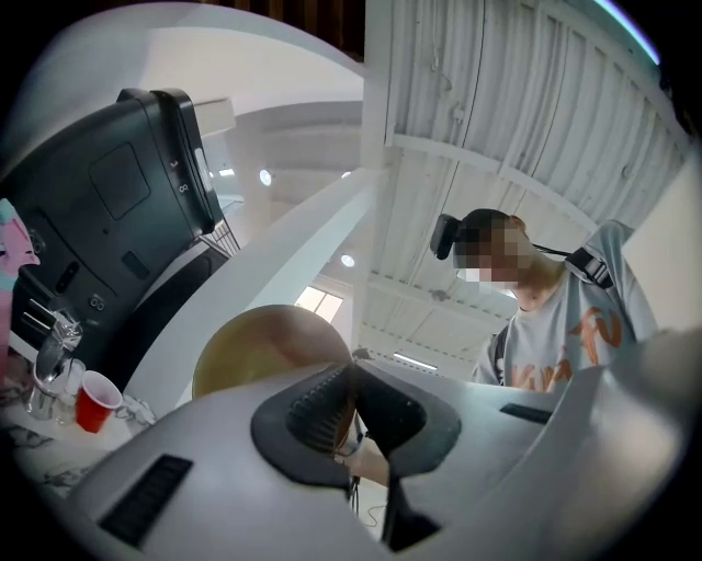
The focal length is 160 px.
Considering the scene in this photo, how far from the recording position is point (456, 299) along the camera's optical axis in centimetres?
231.6

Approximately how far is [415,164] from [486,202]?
0.795 m

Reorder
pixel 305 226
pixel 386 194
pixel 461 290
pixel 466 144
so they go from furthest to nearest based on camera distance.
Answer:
1. pixel 461 290
2. pixel 386 194
3. pixel 466 144
4. pixel 305 226

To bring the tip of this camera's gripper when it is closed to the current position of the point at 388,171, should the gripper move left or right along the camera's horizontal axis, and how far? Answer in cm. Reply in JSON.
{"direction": "right", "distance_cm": 38.4}

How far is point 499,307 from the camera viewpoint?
204.0cm

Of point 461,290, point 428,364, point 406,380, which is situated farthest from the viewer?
point 428,364

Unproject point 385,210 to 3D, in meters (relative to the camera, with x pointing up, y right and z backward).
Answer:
(0.831, 0.425, -1.843)

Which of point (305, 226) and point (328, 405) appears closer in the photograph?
point (328, 405)

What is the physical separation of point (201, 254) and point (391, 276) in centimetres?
238.5

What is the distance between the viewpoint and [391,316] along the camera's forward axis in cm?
328.7

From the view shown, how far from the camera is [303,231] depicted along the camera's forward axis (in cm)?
64.6

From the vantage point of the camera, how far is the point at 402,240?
6.709 feet

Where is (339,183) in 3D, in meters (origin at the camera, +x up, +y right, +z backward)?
(0.676, -0.067, -1.047)

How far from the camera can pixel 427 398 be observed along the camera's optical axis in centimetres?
6.0

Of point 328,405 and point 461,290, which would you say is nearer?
point 328,405

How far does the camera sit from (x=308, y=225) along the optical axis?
679 mm

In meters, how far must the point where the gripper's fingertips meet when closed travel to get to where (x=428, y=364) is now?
4.726

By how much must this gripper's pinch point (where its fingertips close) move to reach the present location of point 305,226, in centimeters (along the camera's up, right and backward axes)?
(28.8, -19.3, -56.2)

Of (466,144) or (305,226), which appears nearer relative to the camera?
(305,226)

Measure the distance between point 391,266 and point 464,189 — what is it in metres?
1.414

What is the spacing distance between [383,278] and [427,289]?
0.713 metres

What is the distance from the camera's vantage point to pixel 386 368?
9.1cm

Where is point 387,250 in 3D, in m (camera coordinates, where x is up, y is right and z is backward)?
(0.433, 0.533, -2.252)

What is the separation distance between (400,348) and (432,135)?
14.178 feet

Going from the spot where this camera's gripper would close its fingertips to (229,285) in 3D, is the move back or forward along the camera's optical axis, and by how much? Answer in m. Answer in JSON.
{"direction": "forward", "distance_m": 0.356}

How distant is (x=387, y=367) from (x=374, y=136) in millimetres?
1625

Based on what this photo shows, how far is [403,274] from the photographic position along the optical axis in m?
2.441
